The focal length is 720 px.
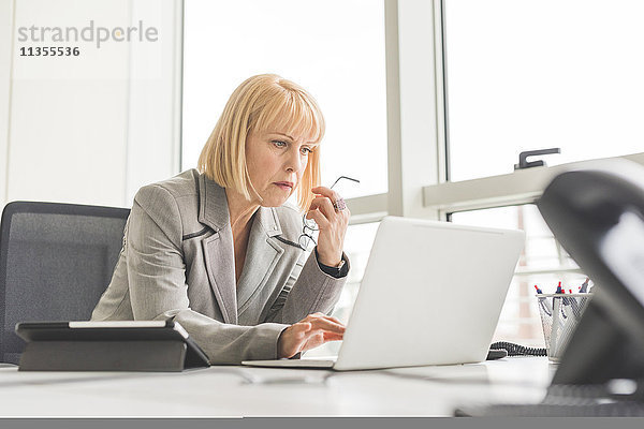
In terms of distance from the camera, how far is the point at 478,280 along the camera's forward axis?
1037 millimetres

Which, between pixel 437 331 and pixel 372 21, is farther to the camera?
pixel 372 21

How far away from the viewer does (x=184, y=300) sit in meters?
1.31

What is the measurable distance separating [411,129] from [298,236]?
0.68 meters

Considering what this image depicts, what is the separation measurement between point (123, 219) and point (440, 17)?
1.19m

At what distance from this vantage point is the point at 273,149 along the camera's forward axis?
1559 millimetres

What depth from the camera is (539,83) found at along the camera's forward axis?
2031 millimetres

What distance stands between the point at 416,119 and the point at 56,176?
1764 millimetres

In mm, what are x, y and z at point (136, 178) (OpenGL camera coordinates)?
(-852, 166, -3309)

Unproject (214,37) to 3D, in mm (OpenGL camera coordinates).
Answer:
(-499, 821, -3322)

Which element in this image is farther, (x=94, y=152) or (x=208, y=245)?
(x=94, y=152)

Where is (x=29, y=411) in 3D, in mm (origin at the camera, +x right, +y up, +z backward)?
(-203, -136, -498)

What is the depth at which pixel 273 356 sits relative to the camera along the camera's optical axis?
44.2 inches

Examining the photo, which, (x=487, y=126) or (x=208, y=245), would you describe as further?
(x=487, y=126)

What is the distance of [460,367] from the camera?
1.03 meters

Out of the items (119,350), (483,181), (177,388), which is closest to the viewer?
(177,388)

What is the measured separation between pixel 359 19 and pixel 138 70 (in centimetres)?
128

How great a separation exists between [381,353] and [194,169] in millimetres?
791

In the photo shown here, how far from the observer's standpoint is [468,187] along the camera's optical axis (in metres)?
2.06

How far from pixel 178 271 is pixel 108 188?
6.83 feet

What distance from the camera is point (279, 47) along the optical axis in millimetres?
2969

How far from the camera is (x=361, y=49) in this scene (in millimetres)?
2539

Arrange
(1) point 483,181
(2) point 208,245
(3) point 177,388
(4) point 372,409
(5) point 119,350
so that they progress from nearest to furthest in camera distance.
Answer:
(4) point 372,409, (3) point 177,388, (5) point 119,350, (2) point 208,245, (1) point 483,181
